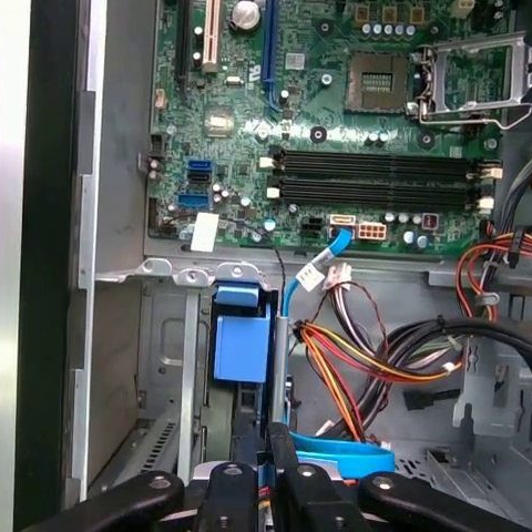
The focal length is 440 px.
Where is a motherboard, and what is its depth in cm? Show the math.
Location: (297, 132)
Endpoints: (153, 111), (500, 131)
Apparent span = √((500 - 153)² + (131 - 111)²) = 348 px
True span ≈ 24.4 cm
Distance = focal length × true span / apparent span = 440 × 24.4 / 348 = 30.9 cm
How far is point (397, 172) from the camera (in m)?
0.30
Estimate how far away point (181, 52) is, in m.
0.31
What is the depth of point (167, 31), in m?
0.31
